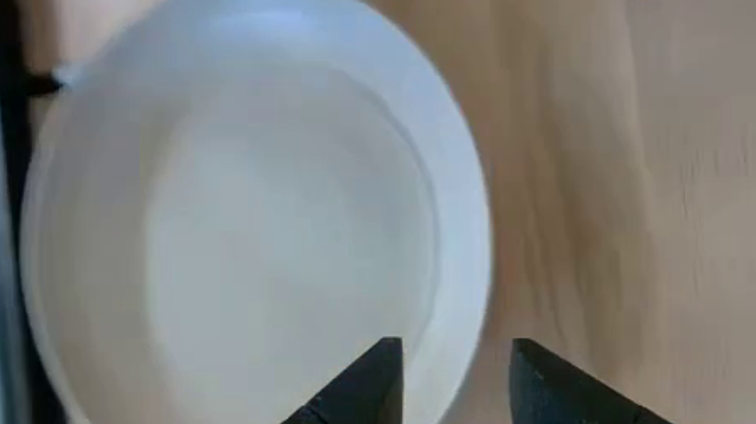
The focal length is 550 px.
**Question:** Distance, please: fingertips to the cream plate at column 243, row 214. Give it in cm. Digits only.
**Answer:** 15.3

